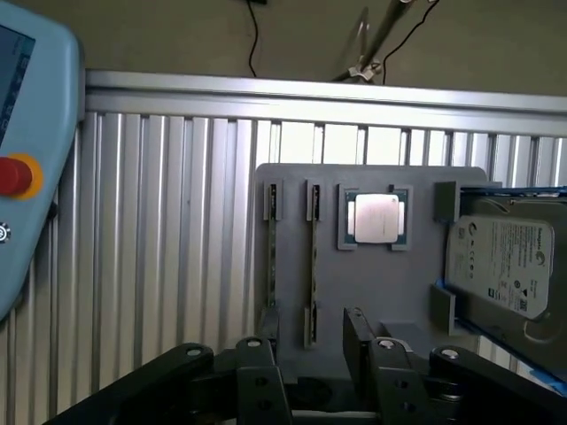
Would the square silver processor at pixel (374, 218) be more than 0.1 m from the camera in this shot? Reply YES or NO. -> YES
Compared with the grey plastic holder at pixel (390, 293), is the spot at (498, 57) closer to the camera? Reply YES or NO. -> NO
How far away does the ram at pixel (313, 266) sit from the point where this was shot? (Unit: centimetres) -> Approximately 31 cm
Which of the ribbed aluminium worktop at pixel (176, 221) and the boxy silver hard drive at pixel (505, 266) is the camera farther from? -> The ribbed aluminium worktop
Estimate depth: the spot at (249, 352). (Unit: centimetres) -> Approximately 10 cm
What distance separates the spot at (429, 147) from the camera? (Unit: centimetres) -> Approximately 32 cm
